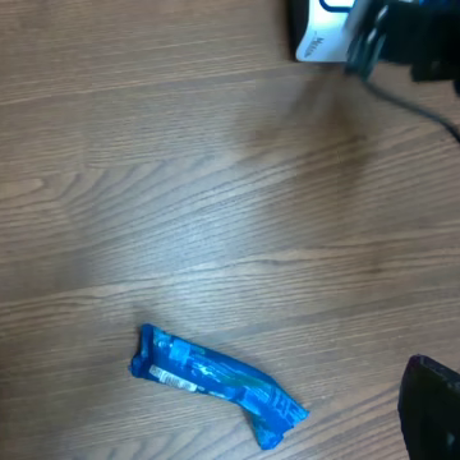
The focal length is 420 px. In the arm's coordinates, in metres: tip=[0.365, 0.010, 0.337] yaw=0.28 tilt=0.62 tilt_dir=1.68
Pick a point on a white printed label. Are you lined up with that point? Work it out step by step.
White printed label: pixel (166, 377)
Where the gripper would land if lowered straight down: (134, 313)
Gap right in the image ≈ 0.032 m
Gap up in the image ≈ -0.060 m
Image right, in the arm's axes = (cos(yaw), sin(yaw)) = (cos(0.28), sin(0.28)) = (0.961, 0.276)
Image up, in the arm's axes = (-sin(yaw), cos(yaw)) = (-0.276, 0.961)
Move = gap right × image right + gap up × image up = 0.032 × (0.961, 0.276) + (-0.060) × (-0.276, 0.961) = (0.047, -0.049) m
Goal = tip + move = (0.365, 0.010) + (0.047, -0.049) = (0.412, -0.039) m
Distance to move = √(0.047² + (-0.049)²) = 0.068 m
Lined up (within 0.02 m)? 0.068 ≥ 0.02, so no
